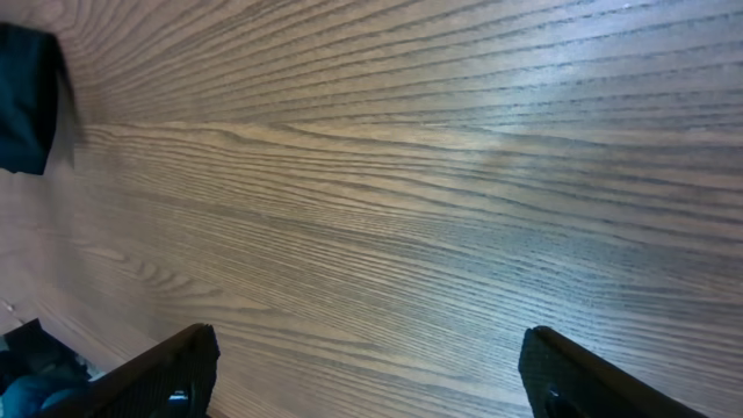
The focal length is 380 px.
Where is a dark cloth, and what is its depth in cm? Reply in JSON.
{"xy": [31, 65], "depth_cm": 40.2}
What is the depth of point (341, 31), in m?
0.225
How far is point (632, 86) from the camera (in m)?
0.161
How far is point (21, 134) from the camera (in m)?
0.435
